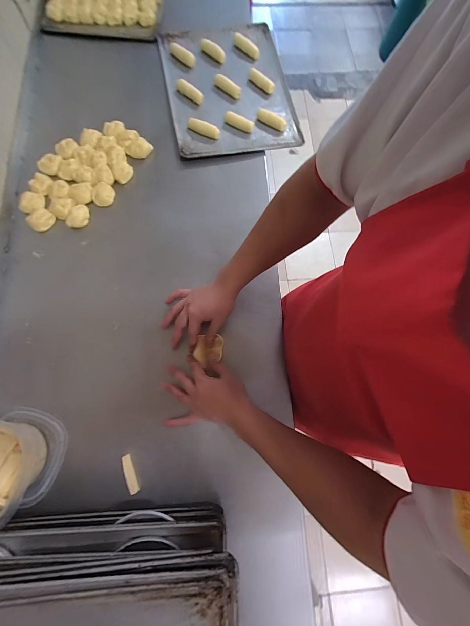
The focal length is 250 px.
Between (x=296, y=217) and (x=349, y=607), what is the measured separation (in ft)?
6.28

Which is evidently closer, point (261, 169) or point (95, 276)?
point (95, 276)

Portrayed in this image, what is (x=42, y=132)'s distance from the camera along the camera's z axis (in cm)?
68.6

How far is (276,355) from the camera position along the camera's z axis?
533 millimetres

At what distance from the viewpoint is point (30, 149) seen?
65.9 centimetres

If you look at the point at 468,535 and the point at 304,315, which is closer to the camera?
the point at 468,535

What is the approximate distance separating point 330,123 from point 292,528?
7.881ft

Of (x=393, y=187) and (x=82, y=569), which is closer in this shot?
(x=393, y=187)

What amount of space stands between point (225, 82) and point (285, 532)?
3.521 ft

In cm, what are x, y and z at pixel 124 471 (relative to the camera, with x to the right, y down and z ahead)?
(-20.5, 29.4, 45.9)

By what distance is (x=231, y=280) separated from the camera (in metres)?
0.44

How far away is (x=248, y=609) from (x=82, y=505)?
34.0 centimetres

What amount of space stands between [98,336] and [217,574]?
0.44 meters

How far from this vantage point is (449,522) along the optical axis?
169mm

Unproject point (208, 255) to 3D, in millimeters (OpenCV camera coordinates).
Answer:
(-63, -136, 586)

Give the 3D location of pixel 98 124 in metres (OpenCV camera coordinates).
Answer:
(-0.366, -0.507, 0.665)

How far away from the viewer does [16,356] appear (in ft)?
1.67

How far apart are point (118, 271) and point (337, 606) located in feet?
6.18

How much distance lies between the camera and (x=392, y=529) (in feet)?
0.75

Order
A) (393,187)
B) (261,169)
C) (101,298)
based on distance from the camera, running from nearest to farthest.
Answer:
(393,187) → (101,298) → (261,169)

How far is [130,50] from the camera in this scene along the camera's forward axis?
0.72m

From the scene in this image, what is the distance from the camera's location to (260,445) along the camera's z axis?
385 millimetres

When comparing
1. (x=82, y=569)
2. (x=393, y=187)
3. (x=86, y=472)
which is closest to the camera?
(x=393, y=187)
